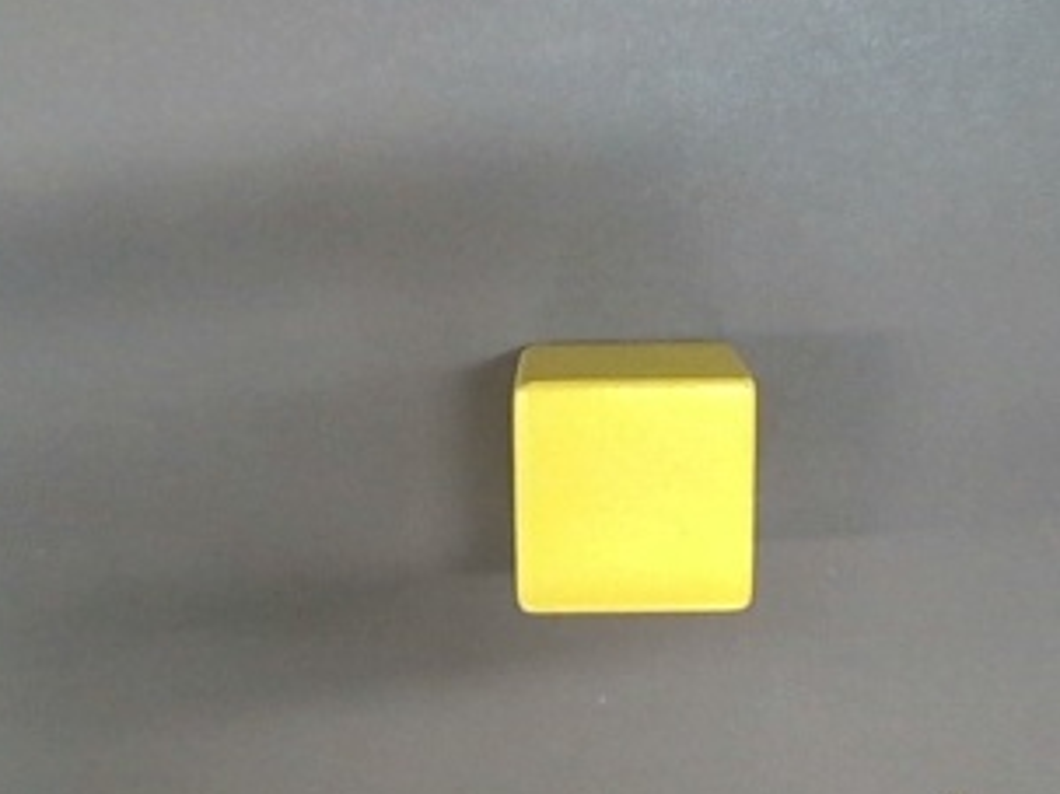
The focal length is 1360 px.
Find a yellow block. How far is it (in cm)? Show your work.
Position in the image: (634, 480)
Edges: (512, 477), (757, 477)
Size in pixels = 757 - 512 = 245 px
Real size ≈ 5.0 cm
Depth = focal length * real size / size in pixels = 1360 * 5.0 / 245 = 27.8 cm
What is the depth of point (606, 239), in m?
0.315
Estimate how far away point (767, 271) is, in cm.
31.6
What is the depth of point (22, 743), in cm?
34.2
